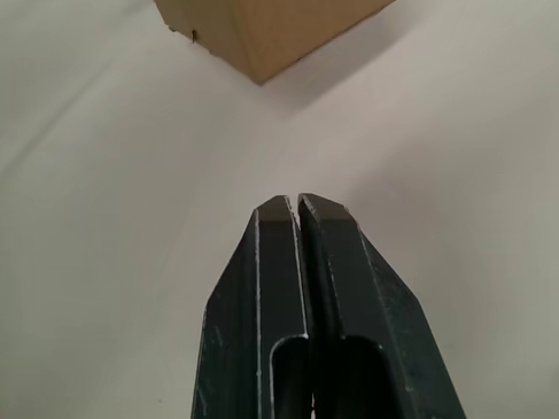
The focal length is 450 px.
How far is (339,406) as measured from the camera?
67mm

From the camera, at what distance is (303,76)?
0.660ft

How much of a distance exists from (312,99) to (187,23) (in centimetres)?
6.9

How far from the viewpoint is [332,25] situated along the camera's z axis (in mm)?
182

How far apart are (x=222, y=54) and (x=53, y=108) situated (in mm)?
120

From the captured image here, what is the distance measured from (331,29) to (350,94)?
0.092 ft

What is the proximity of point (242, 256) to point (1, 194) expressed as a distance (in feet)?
0.719

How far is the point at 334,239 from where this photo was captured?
0.241 ft

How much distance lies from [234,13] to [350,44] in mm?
62

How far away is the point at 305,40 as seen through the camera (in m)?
0.180

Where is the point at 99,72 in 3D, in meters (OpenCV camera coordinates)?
(-0.103, -0.078, 0.250)

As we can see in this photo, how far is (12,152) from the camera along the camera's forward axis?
0.247m

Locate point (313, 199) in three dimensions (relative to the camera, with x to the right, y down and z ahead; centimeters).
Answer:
(0.7, -0.2, 8.7)

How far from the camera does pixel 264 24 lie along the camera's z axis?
17.0 centimetres

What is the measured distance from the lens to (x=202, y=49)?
8.98 inches

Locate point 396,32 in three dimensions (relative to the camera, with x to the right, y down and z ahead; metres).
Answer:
(0.052, -0.078, 0.196)

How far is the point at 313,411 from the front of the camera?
0.070 m

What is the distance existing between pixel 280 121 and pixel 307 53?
0.030m
